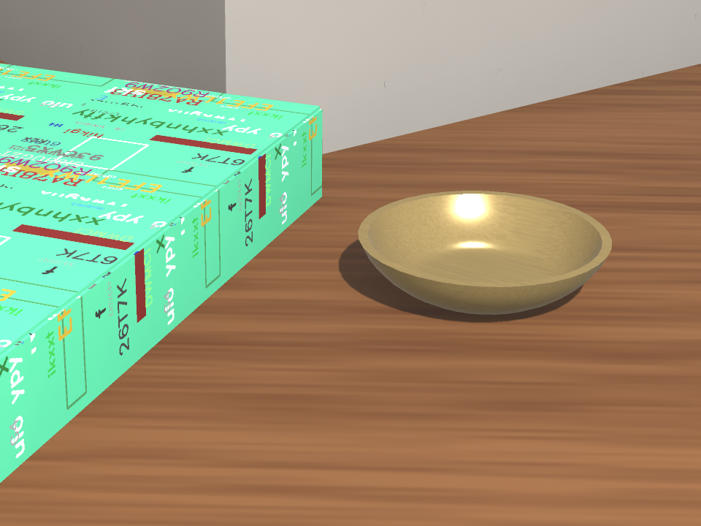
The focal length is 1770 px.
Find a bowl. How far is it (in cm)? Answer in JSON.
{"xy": [484, 249], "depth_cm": 57.0}
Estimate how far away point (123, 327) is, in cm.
49.1
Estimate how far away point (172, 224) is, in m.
0.51
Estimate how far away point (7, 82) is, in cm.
63.1
